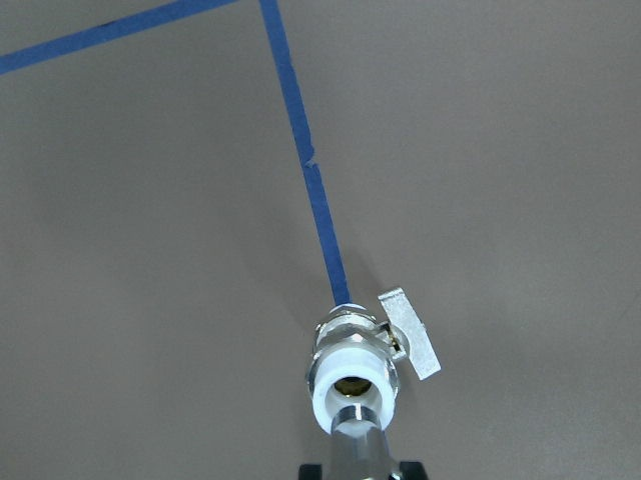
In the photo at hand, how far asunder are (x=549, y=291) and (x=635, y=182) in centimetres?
7.8

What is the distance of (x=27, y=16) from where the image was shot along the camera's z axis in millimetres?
274

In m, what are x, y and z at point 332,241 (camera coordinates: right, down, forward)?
(0.007, 0.002, 0.277)

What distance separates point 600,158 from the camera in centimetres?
26.0

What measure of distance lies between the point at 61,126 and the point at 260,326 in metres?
0.172

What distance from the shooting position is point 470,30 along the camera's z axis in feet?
0.843

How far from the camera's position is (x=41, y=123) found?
28.1cm

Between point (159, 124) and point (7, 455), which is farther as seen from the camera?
point (7, 455)

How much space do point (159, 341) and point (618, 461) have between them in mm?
292

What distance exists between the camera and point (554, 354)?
27.5 cm

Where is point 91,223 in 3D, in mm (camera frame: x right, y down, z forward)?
(-142, -9, 286)

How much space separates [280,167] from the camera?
0.273 m

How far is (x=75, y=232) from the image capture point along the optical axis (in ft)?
0.944

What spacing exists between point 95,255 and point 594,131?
0.304 metres

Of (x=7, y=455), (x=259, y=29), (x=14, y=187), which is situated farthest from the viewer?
(x=7, y=455)

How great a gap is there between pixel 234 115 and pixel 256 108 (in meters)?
0.014

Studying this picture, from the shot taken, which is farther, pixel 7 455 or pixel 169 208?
pixel 7 455

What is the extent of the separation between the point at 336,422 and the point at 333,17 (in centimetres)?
21.3

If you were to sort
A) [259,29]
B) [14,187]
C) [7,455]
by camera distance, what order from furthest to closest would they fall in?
1. [7,455]
2. [14,187]
3. [259,29]

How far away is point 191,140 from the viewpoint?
0.904 feet

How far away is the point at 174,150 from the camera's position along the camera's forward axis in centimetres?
27.7

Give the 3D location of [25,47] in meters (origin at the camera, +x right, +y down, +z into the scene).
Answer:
(-0.177, -0.115, 0.276)

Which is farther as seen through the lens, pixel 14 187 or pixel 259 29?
pixel 14 187
